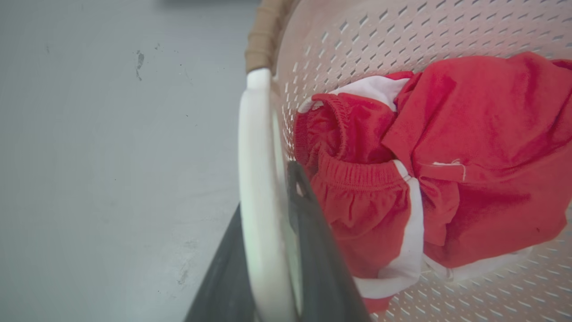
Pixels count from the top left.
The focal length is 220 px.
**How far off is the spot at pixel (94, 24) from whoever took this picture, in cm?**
The depth is 30.8 centimetres.

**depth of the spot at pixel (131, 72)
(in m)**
It's roughly 0.295 metres from the lens.

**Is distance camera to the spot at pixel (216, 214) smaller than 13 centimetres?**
No

